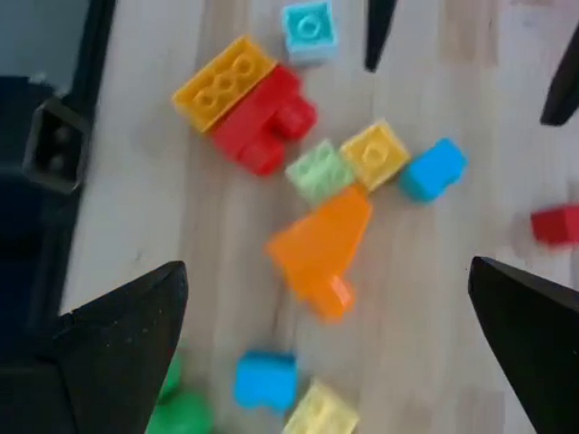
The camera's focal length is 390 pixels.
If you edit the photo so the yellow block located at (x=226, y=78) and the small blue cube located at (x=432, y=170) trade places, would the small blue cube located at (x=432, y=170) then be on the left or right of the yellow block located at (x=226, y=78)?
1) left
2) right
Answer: 1
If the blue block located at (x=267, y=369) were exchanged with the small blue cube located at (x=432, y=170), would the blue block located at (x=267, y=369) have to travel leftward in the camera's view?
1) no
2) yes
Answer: 1
